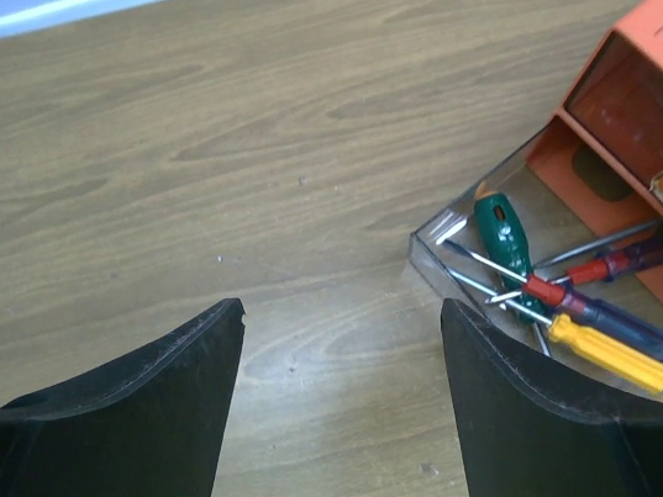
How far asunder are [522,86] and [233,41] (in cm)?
22.9

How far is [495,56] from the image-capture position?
36.4 centimetres

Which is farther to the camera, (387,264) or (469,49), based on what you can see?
(469,49)

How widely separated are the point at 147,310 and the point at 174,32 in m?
0.225

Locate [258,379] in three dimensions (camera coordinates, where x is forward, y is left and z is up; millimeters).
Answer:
(326, 48, -88)

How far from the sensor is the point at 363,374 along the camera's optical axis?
32.0 cm

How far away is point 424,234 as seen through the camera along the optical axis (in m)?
0.337

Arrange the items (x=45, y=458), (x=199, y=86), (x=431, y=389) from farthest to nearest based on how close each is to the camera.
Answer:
(x=199, y=86) > (x=431, y=389) > (x=45, y=458)

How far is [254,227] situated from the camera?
35.2 cm

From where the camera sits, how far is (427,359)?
317mm

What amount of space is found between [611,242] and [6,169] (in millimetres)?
447

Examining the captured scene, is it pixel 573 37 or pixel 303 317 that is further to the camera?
pixel 573 37

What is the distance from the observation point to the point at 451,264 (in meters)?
0.330

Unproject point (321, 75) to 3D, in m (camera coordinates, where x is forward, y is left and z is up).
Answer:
(0.375, 0.007, 0.134)

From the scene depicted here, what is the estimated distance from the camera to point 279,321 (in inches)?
13.15

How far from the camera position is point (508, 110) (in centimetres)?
35.3

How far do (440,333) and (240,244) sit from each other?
0.153 m

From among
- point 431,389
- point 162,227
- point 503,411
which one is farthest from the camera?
point 162,227

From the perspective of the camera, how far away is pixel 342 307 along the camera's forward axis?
332mm

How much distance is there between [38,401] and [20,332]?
1.082 feet

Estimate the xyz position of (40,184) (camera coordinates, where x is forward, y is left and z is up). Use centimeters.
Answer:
(37.9, 22.2, 4.9)

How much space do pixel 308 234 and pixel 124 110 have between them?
181 mm

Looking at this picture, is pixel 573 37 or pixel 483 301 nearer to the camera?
pixel 483 301
